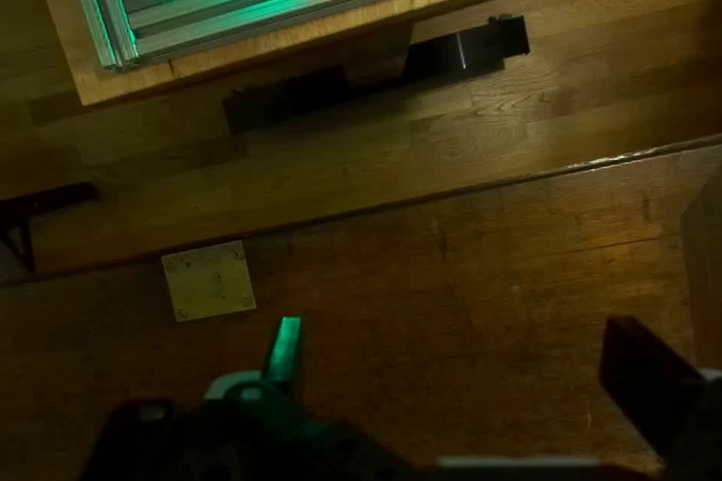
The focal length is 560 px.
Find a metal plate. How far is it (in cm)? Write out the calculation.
Location: (209, 281)
Opposite edges: (169, 290), (249, 274)
Apparent span = √((249 - 169)² + (290 - 274)²) = 82 px
Physical span ≈ 7.9 cm
Depth = focal length × physical span / apparent span = 560 × 7.9 / 82 = 54.0 cm
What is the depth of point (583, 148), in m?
1.303
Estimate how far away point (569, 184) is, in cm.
49.9
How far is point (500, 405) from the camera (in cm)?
52.8
